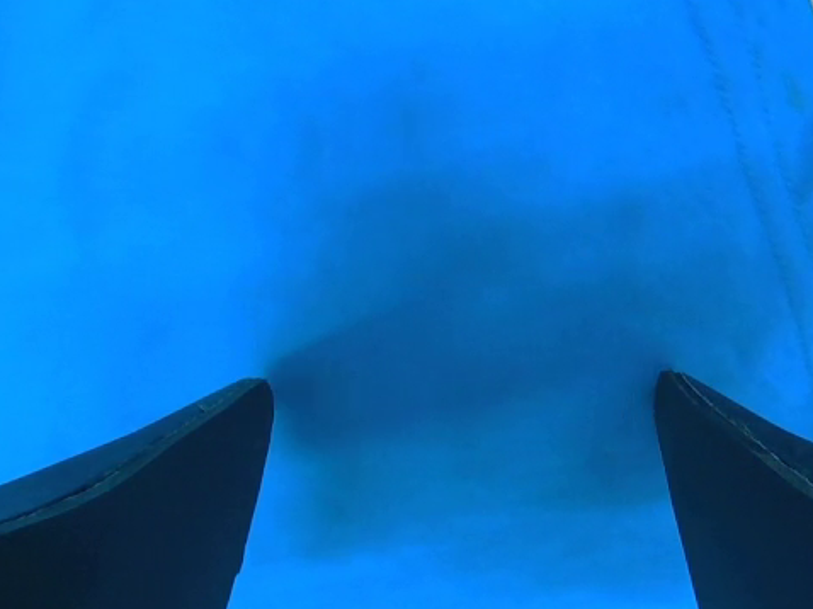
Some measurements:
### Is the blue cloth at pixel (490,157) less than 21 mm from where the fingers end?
No

